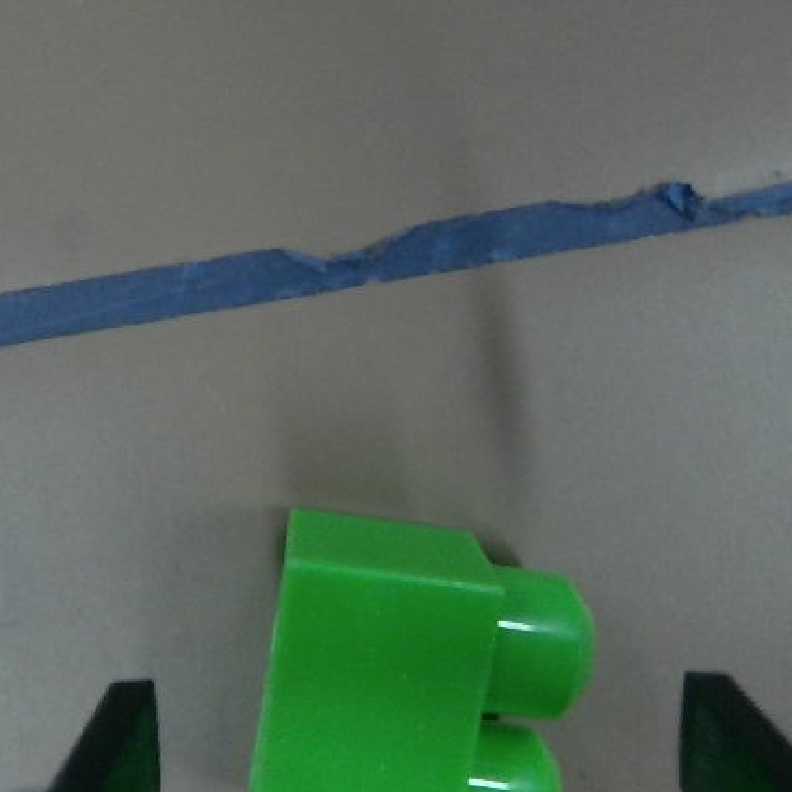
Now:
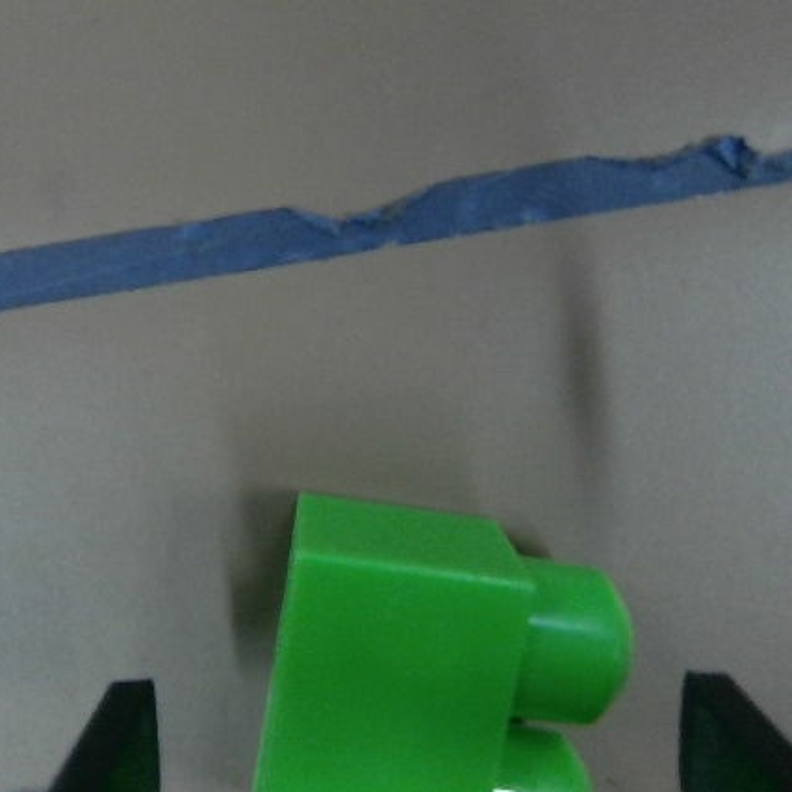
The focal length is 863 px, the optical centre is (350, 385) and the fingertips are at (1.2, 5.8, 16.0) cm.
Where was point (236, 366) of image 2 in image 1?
[233, 392]
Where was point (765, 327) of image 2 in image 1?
[714, 354]
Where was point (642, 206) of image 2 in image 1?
[600, 246]
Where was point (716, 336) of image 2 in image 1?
[670, 363]
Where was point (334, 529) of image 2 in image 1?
[323, 541]
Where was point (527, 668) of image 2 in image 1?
[498, 667]
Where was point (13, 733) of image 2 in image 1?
[26, 734]
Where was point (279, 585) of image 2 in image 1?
[272, 593]
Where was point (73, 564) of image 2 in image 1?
[83, 576]
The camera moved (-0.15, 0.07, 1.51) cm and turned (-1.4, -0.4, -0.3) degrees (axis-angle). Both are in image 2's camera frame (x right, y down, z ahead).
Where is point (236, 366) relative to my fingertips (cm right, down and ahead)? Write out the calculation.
Same point in image 1: (233, 392)
Lens distortion: small
With the camera's turn undone = (233, 392) rotated by (1.4, 0.4, 0.3) degrees = (239, 370)
Disparity in y = 370 - 366 = 4 px, too small to triangulate
Depth ≈ 15.6 cm
Right of the camera = (x - centre x) · depth / focal length = (236 - 350) · 15.6 / 863 = -2.1 cm
Down from the camera = (y - centre y) · depth / focal length = (366 - 385) · 15.6 / 863 = -0.3 cm
Offset = (right, down, depth) - fingertips = (-2.1, -0.3, 15.6) - (1.2, 5.8, 16.0) = (-3.3, -6.1, -0.4) cm
Between the fingers? no
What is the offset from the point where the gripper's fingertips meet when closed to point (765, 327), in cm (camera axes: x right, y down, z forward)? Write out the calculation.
Same point in image 1: (714, 354)
Lens distortion: small
With the camera's turn undone = (714, 354) rotated by (1.4, 0.4, 0.3) degrees = (722, 335)
Disparity in x = 722 - 765 = -43 px
Pixels from centre = 722 - 350 = 372 px
Depth = (focal length · move right - pixels from centre · move ahead) / disparity = (863 · (-0.15) - 372 · 1.51) / (-43) = (-129.45 - 561.72) / (-43) = -691.17 / (-43) = 16.1 cm
Right of the camera = (x - centre x) · depth / focal length = (765 - 350) · 16.1 / 863 = 7.7 cm
Down from the camera = (y - centre y) · depth / focal length = (327 - 385) · 16.1 / 863 = -1.1 cm
Offset = (right, down, depth) - fingertips = (7.7, -1.1, 16.1) - (1.2, 5.8, 16.0) = (6.5, -6.9, 0.1) cm
Between the fingers? no
